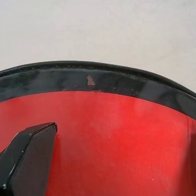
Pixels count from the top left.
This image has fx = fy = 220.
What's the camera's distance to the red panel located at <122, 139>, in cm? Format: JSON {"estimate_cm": 10.6}
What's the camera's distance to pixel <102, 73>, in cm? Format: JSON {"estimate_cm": 12.7}
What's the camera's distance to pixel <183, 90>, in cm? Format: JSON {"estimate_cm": 11.3}
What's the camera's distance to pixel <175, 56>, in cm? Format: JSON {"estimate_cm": 16.8}
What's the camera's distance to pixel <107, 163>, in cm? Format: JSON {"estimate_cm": 10.0}
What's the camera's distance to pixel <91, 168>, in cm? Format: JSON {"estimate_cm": 9.9}
